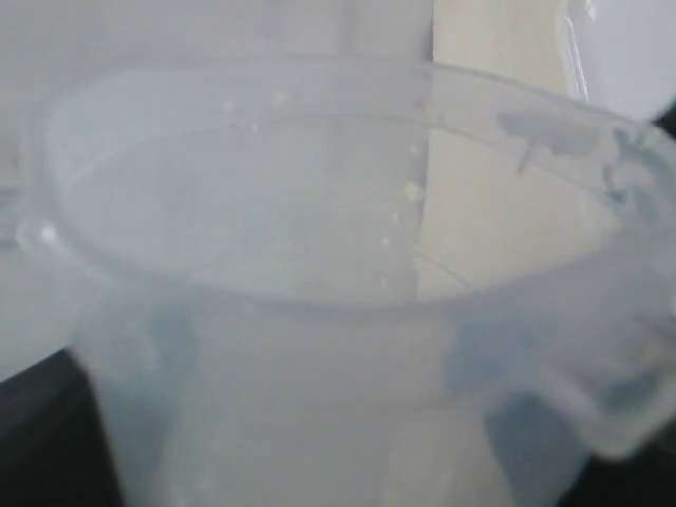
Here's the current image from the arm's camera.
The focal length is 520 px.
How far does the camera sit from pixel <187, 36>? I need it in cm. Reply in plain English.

Pixel <187, 36> lies at roughly 57 cm from the camera.

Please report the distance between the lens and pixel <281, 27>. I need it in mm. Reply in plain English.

From where the picture was taken, pixel <281, 27> is about 629 mm away.

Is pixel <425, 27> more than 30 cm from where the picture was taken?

yep

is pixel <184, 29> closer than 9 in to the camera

nope

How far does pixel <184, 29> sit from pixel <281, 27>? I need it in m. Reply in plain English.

A string stretched from pixel <281, 27> to pixel <184, 29> would measure 0.12 m.

